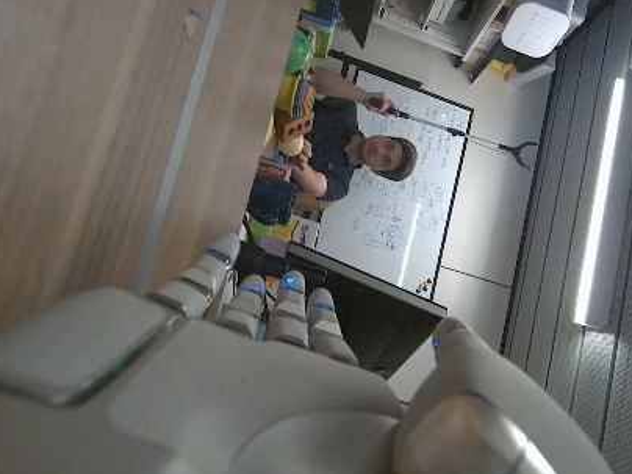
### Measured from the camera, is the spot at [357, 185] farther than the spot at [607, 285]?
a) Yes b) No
a)

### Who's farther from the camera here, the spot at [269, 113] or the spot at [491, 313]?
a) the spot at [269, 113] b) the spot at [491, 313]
b)

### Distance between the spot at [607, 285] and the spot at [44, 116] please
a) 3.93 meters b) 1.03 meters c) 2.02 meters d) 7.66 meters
c)

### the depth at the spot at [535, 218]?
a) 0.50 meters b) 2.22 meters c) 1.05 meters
b)

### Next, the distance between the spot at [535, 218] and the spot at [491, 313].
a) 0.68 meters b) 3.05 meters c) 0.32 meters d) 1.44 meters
a)

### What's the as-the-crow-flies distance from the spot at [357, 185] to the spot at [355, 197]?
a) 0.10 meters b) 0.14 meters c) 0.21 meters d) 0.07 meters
d)

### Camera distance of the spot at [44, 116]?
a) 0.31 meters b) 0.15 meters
b)

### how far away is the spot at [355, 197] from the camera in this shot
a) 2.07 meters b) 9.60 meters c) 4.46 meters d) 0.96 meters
a)

